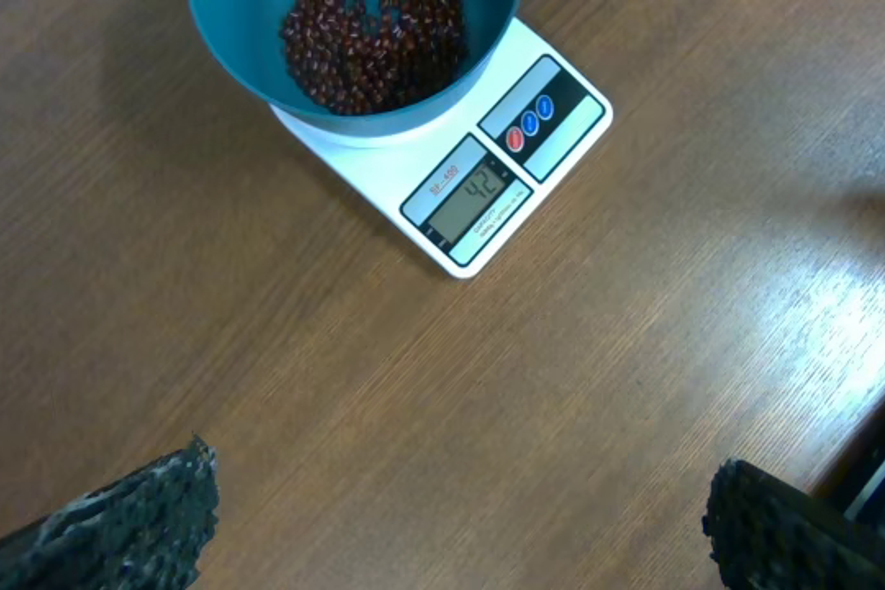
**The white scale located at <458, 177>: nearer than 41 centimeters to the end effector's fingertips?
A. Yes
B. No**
A.

